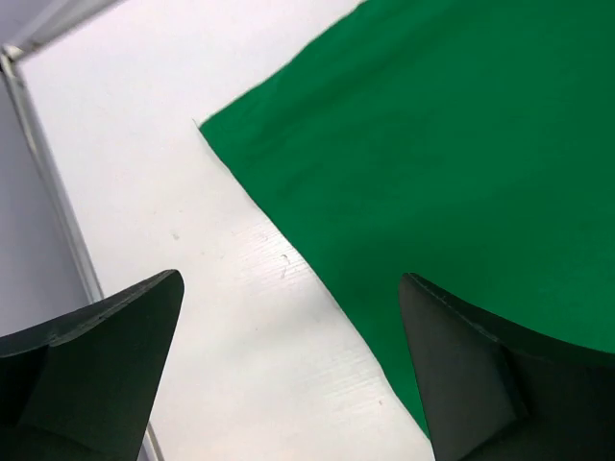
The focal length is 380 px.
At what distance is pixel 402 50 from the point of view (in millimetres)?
311

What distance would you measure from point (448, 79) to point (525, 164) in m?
0.09

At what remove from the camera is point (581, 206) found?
285 mm

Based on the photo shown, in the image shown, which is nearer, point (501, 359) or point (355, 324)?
point (501, 359)

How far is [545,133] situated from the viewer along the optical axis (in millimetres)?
291

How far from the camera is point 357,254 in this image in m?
0.32

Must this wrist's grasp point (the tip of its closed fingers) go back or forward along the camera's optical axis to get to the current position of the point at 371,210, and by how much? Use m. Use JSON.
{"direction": "forward", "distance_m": 0.171}

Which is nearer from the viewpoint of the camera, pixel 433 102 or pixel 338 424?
pixel 433 102

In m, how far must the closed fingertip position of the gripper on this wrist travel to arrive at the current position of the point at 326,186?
0.19

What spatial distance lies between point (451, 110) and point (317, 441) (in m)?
0.31

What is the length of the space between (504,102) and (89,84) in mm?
387

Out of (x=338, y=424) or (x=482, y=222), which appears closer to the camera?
(x=482, y=222)

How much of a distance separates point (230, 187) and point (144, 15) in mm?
192

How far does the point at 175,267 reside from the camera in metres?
0.36

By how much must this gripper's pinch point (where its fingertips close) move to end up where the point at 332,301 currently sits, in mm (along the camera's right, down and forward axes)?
(31, 39, 179)

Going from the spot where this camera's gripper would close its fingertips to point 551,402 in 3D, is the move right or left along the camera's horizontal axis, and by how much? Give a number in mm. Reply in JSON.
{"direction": "right", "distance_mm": 46}

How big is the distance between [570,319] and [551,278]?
35 mm

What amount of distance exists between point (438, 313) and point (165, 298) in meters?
0.09

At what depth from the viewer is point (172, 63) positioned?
356 mm

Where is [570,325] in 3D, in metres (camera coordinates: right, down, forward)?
(0.207, 0.069, 0.289)

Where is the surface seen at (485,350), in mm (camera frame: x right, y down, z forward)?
(40, 25, 81)

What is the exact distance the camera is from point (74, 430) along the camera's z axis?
0.263 feet

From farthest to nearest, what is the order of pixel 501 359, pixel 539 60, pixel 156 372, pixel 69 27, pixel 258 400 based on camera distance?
pixel 69 27 > pixel 258 400 > pixel 539 60 > pixel 156 372 > pixel 501 359

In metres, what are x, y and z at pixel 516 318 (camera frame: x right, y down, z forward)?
(0.170, 0.065, 0.297)

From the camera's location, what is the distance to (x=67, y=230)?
0.39 m

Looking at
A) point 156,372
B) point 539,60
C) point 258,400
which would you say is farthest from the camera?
point 258,400

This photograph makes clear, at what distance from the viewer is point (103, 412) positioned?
9.2cm
